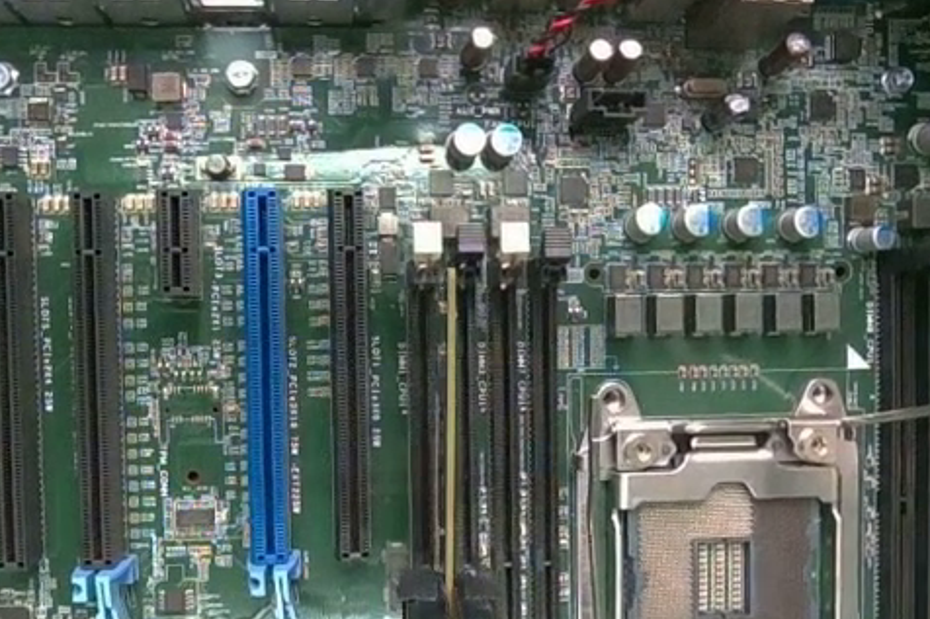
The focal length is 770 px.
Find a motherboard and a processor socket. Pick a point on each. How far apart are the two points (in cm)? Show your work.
Motherboard: at (204, 387), depth ~ 19.1 cm
Processor socket: at (719, 553), depth ~ 19.8 cm
Offset in the image plane ~ 13.9 cm
Depth offset = 19.8 - 19.1 = 0.7 cm
Distance = sqrt(offset in the image plane**2 + depth offset**2) = sqrt(13.9**2 + 0.7**2) = 13.9 cm
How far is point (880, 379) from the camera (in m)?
0.201
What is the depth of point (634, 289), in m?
0.197
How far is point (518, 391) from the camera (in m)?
0.194
